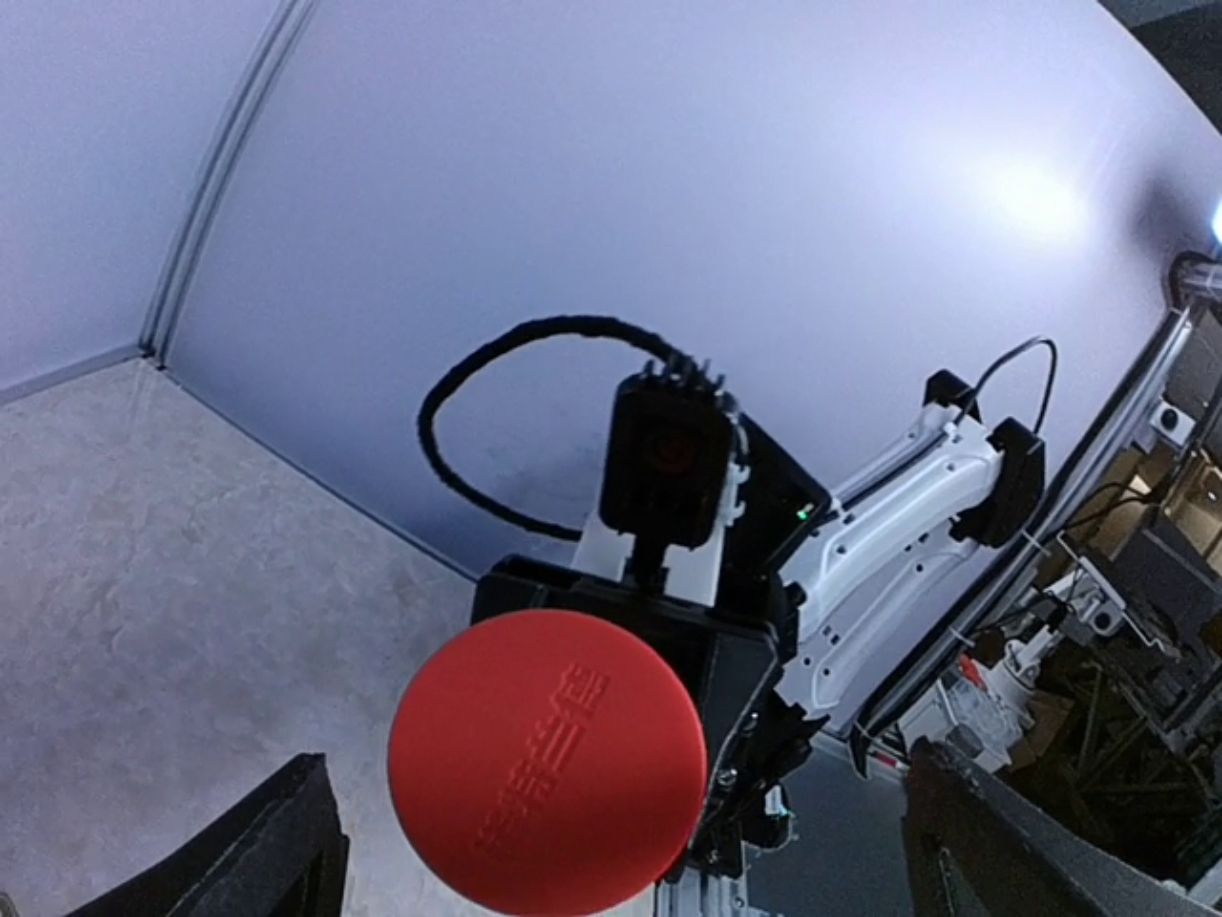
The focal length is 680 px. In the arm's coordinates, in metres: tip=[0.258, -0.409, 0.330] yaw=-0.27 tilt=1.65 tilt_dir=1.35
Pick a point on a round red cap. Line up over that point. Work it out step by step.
Round red cap: pixel (548, 768)
Where the gripper would land: (607, 807)
Error right in the picture: about -0.011 m
Error up in the picture: about 0.004 m
Picture right, in the arm's axes = (cos(yaw), sin(yaw)) = (cos(-0.27), sin(-0.27)) = (0.964, -0.267)
Picture up, in the arm's axes = (-sin(yaw), cos(yaw)) = (0.267, 0.964)
Move = error right * picture right + error up * picture up = -0.011 * (0.964, -0.267) + 0.004 * (0.267, 0.964) = (-0.010, 0.007) m
Target = tip + move = (0.258, -0.409) + (-0.010, 0.007) = (0.248, -0.402) m
Length of the move = sqrt((-0.010)^2 + 0.007^2) = 0.012 m
Lined up before moving (within 0.02 m)? 0.012 < 0.02, so yes
